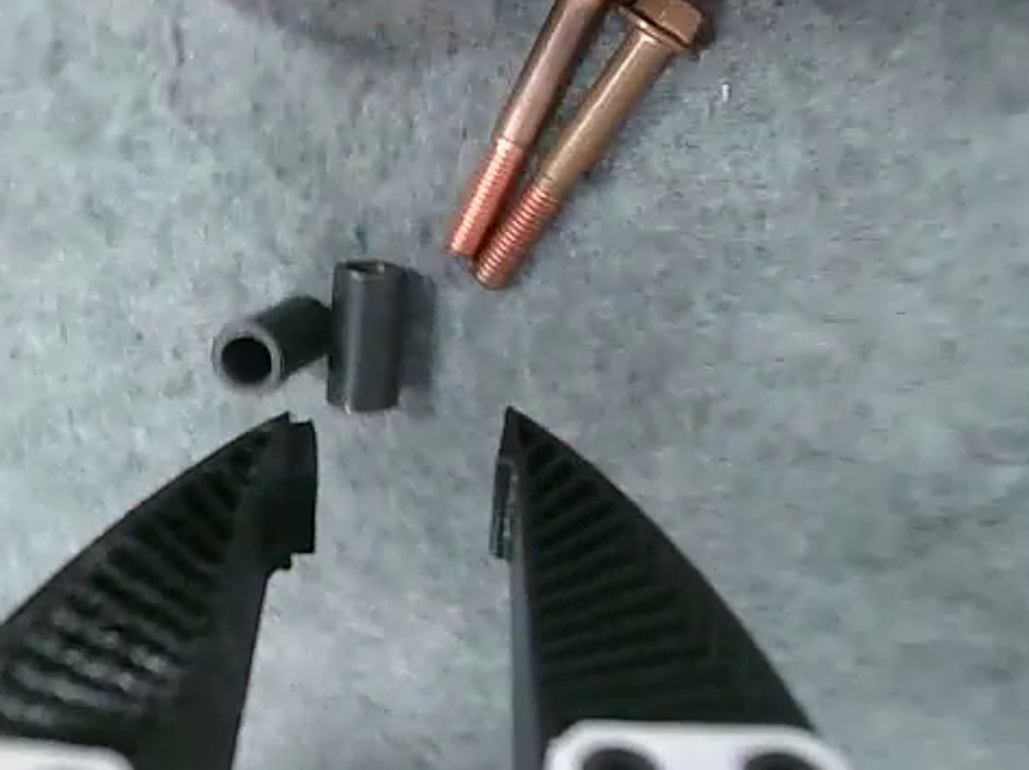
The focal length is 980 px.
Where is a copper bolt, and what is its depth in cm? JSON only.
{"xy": [665, 24], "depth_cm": 19.5}
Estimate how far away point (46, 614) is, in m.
0.097
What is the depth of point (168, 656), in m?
0.092
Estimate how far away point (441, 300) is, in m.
0.228
